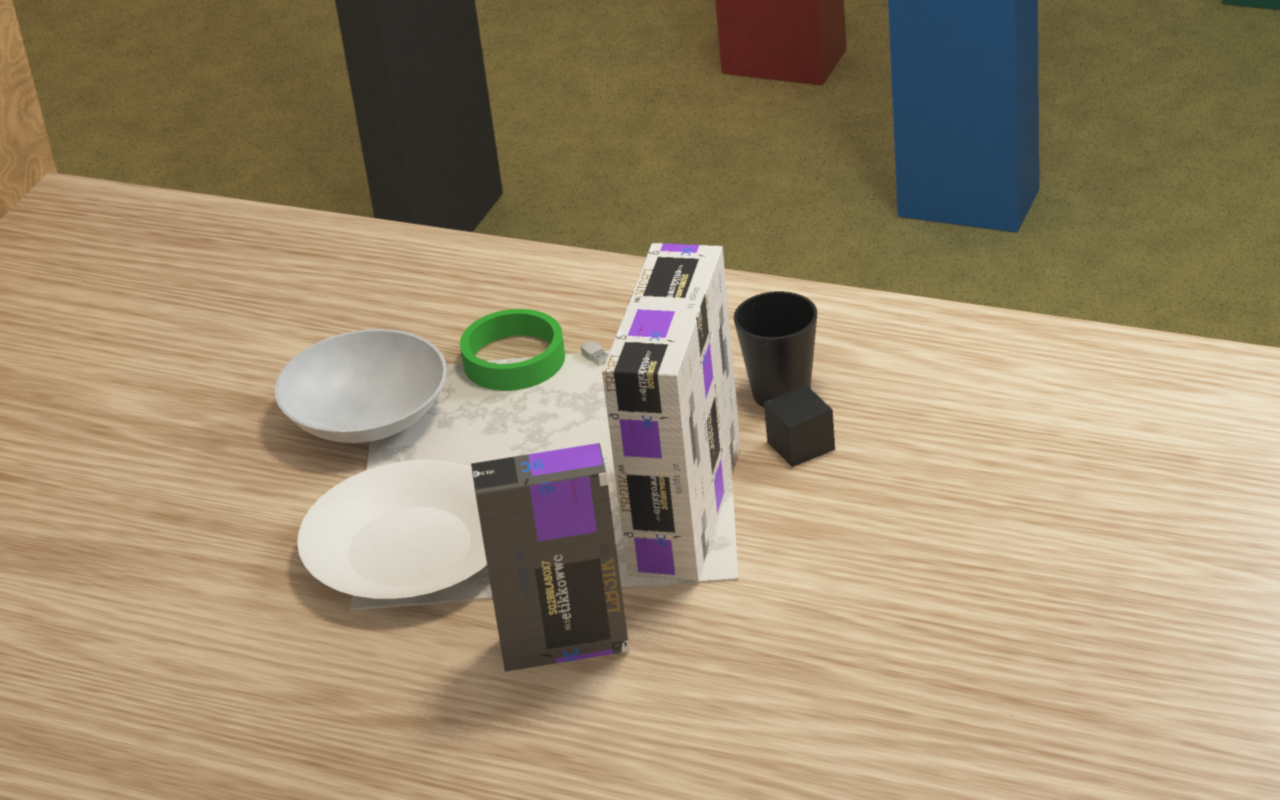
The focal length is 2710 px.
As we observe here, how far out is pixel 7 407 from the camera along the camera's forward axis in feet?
7.929

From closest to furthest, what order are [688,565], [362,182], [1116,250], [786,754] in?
[786,754]
[688,565]
[1116,250]
[362,182]

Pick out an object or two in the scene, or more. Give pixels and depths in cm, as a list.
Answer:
- box (551, 556): 201.1 cm

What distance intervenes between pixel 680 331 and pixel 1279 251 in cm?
215.4

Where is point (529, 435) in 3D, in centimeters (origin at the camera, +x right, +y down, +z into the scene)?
(-9.4, 3.0, 230.6)

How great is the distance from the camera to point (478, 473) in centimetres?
198.7

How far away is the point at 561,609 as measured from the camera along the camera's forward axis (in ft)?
6.699

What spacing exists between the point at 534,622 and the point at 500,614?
28mm

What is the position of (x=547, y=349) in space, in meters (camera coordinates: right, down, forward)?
(-0.081, -0.044, 2.364)

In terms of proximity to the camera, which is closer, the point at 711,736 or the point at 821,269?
the point at 711,736

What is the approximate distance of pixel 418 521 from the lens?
221.9cm

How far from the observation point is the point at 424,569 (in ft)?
7.116

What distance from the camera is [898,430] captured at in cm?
226.7

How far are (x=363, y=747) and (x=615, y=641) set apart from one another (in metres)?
0.208

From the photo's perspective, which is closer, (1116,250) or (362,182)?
(1116,250)

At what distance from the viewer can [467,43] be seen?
4.122m

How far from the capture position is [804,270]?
4078mm

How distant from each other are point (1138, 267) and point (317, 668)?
2.184 meters
